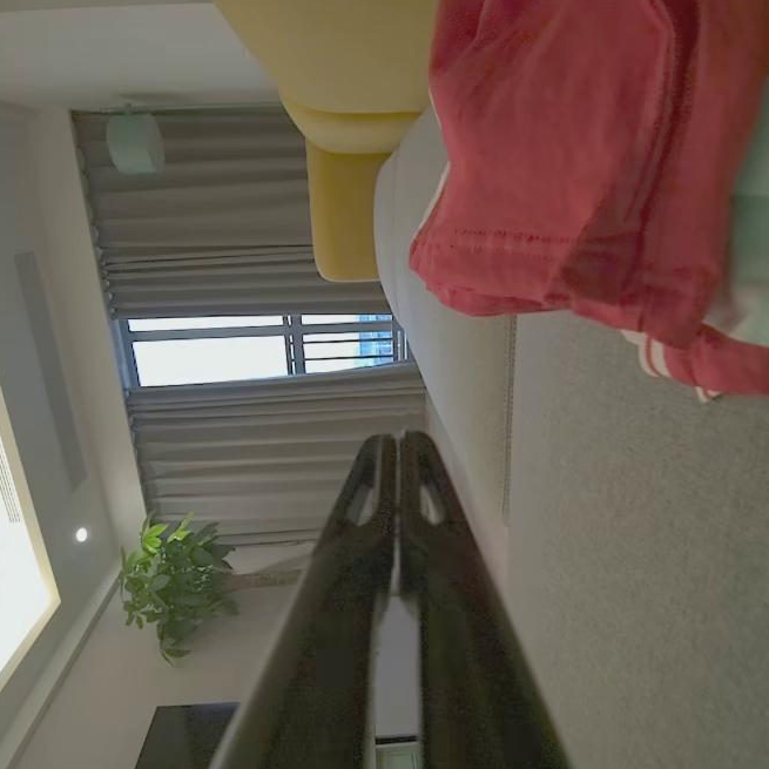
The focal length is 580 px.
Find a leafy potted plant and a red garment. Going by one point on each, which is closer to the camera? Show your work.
Leafy potted plant: at (174, 571), depth ≈ 336.6 cm
Red garment: at (607, 31), depth ≈ 13.9 cm
Compare the depths: 13.9 < 336.6
Closer to the camera: red garment
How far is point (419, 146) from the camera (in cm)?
100.8
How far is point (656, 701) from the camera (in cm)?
21.2
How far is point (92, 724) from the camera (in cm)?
286.2
